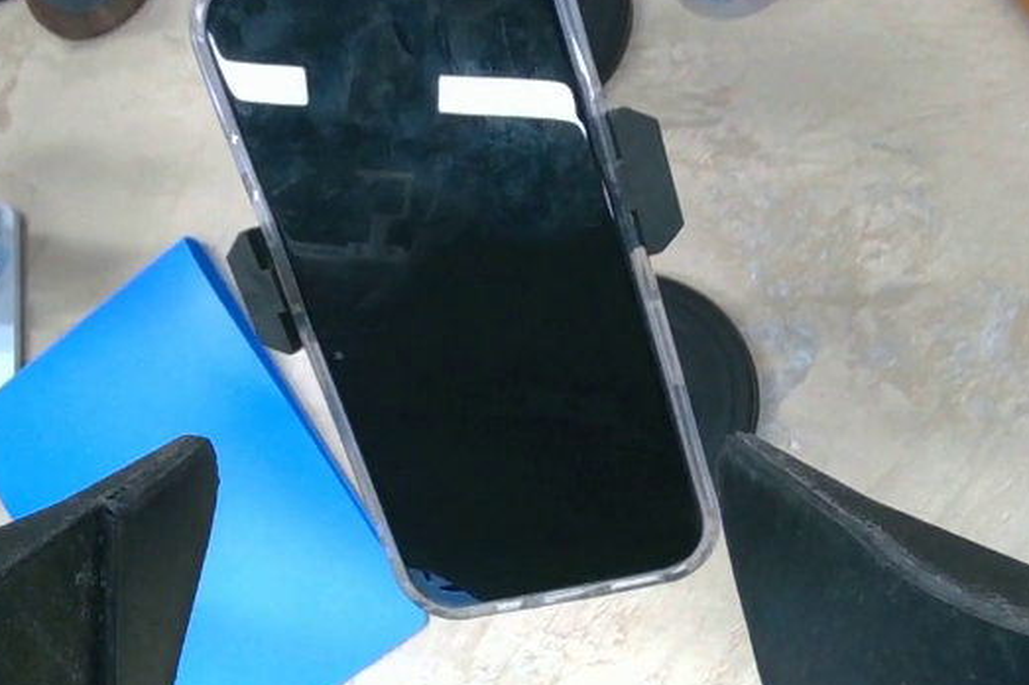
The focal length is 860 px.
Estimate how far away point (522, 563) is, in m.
0.192
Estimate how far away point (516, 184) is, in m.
0.169
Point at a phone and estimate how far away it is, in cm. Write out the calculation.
Location: (386, 26)
Opposite edges: (292, 302), (621, 208)
Apparent span = √((621 − 292)² + (302 − 208)²) = 342 px
Actual span ≈ 7.2 cm
Distance from the camera = focal length × actual span / apparent span = 860 × 7.2 / 342 = 18.1 cm
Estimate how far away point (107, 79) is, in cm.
48.4
